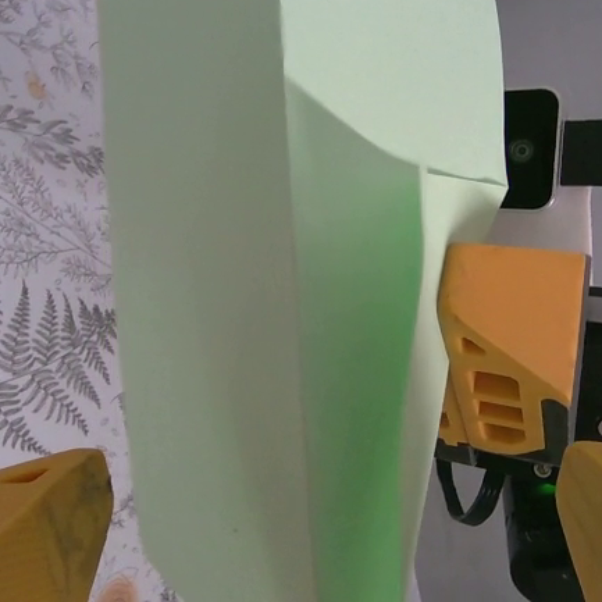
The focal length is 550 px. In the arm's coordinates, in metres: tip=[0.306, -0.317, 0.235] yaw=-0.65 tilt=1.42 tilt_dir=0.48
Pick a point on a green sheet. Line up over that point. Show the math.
Green sheet: pixel (295, 184)
Going straight down, the gripper lands at: (333, 472)
Gap right in the image ≈ -0.044 m
Gap up in the image ≈ 0.023 m
Image right, in the arm's axes = (cos(yaw), sin(yaw)) = (cos(-0.65), sin(-0.65)) = (0.796, -0.605)
Image up, in the arm's axes = (-sin(yaw), cos(yaw)) = (0.605, 0.796)
Move = gap right × image right + gap up × image up = -0.044 × (0.796, -0.605) + 0.023 × (0.605, 0.796) = (-0.021, 0.045) m
Goal = tip + move = (0.306, -0.317) + (-0.021, 0.045) = (0.285, -0.272) m
Distance to move = √((-0.021)² + 0.045²) = 0.050 m
Lined up to begin with (within 0.02 m)? 0.050 ≥ 0.02, so no
